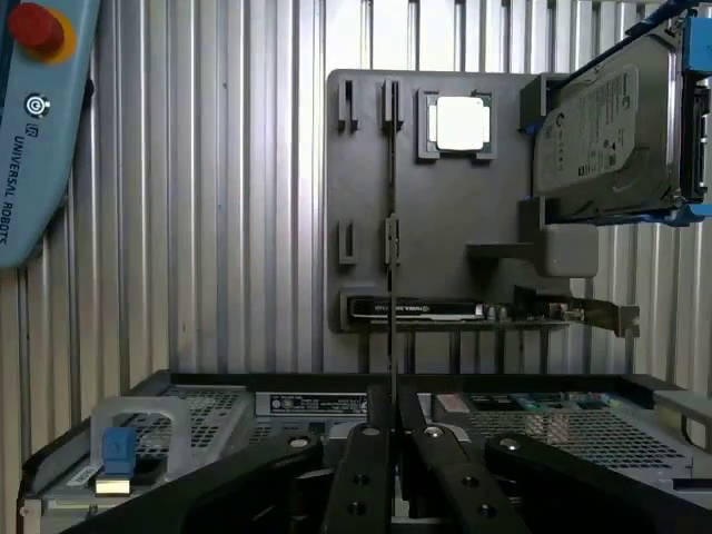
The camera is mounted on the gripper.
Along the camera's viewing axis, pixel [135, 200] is 35.6 cm out.
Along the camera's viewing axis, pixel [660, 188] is 23.3 cm out.
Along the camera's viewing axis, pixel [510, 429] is 29.0 cm out.
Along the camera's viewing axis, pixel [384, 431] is 11.1 cm out.
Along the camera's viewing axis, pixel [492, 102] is 35.4 cm out.
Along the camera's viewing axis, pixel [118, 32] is 35.1 cm out.
